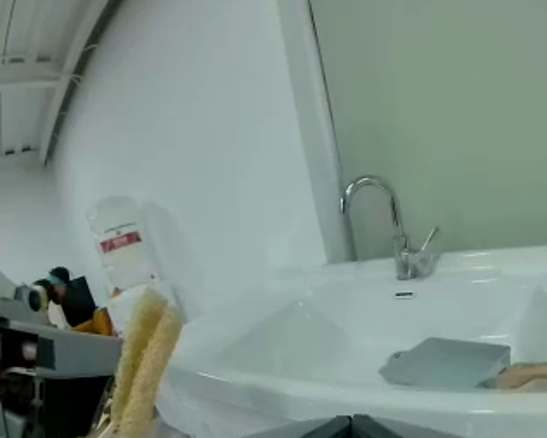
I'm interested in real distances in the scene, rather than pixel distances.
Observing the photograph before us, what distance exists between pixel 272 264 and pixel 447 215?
0.600 m

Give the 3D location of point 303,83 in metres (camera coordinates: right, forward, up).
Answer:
(0.080, 0.854, 0.442)

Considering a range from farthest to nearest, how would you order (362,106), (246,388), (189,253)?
(189,253)
(362,106)
(246,388)

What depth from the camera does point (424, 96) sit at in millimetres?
696

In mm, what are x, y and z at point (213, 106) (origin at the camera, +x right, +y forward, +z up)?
(-233, 1031, 425)

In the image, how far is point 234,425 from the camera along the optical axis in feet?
1.300

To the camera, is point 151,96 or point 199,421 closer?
point 199,421

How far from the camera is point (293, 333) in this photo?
1.995 feet

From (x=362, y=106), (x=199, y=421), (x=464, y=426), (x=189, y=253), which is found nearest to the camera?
(x=464, y=426)

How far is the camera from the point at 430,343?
43.6 cm

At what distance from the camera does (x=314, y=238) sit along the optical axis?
0.798 meters

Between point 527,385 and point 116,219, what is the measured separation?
1.631 meters

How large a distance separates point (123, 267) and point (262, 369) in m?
1.127

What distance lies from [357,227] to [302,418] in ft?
2.268

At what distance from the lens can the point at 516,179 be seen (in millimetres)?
540

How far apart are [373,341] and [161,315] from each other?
0.540 m

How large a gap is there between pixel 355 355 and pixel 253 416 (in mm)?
294

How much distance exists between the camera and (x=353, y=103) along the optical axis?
84.3 cm

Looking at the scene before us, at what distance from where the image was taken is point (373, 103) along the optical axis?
80.2 centimetres

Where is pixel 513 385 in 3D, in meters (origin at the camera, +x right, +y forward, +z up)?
(0.299, 0.193, -0.201)

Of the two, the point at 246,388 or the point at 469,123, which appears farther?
the point at 469,123

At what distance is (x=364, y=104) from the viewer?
0.820 m
